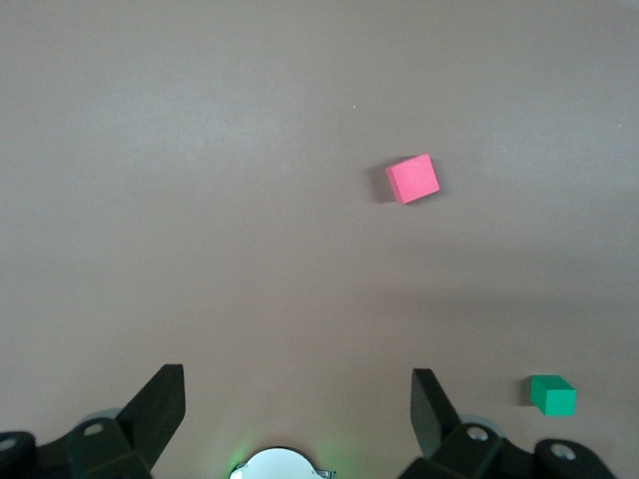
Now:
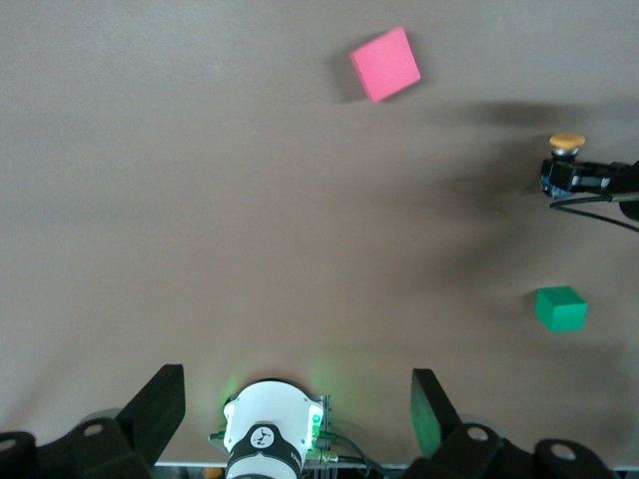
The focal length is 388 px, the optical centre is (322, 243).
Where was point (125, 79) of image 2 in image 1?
[212, 167]
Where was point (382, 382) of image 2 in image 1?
[388, 461]
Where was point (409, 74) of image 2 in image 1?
[431, 186]
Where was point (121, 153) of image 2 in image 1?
[193, 222]
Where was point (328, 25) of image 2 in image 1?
[372, 147]
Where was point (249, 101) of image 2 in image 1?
[304, 193]
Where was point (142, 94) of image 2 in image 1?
[222, 179]
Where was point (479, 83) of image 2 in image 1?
[481, 198]
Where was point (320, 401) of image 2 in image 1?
[326, 477]
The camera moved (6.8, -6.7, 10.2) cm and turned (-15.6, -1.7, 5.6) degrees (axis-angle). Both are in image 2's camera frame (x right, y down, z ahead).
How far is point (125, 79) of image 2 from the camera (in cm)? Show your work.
Same point in image 1: (212, 167)
Lens distortion: small
Without the rotation = (212, 167) rotated by (15.6, 1.7, -5.6) degrees = (202, 62)
Disparity in x = 202 − 125 = 77 px
Pixels from centre = 202 − 322 = -120 px
Depth = (focal length × move right − pixels from centre × move ahead) ÷ disparity = (388 × 6.8 − (-120) × 10.2) ÷ 77 = (2638.4 − (-1224)) ÷ 77 = 3862.4 ÷ 77 = 50.2 cm
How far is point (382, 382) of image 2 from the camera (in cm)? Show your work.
Same point in image 1: (388, 461)
Lens distortion: small
Without the rotation = (388, 461) rotated by (15.6, 1.7, -5.6) degrees = (407, 332)
Disparity in y = 332 − 382 = -50 px
Pixels from centre = 332 − 243 = 89 px
Depth = (focal length × move down − pixels from centre × move ahead) ÷ disparity = (388 × (-6.7) − 89 × 10.2) ÷ (-50) = (-2599.6 − 907.8) ÷ (-50) = -3507.4 ÷ (-50) = 70.1 cm
